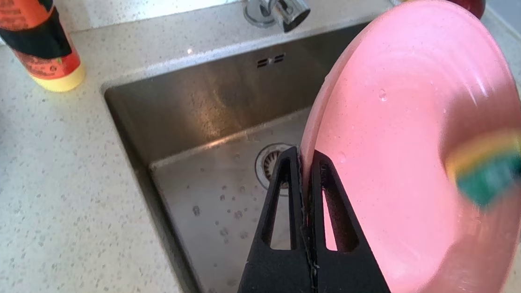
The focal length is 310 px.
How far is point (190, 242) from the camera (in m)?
0.52
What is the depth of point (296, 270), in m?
0.08
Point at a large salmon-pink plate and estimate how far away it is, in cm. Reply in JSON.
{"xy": [419, 153], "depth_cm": 18.7}
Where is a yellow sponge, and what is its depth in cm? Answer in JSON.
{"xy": [488, 173], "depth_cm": 19.4}
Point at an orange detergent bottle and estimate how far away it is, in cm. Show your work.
Pixel: (33, 41)
Edge pixels: (13, 51), (60, 23)
Size in the image = √((60 − 13)² + (51 − 23)²) = 55 px
Physical size ≈ 5.3 cm
Depth = focal length × physical size ÷ size in the image = 310 × 5.3 ÷ 55 = 29.9 cm
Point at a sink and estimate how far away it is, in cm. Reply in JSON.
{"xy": [195, 139], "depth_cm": 56.4}
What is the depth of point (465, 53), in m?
0.18
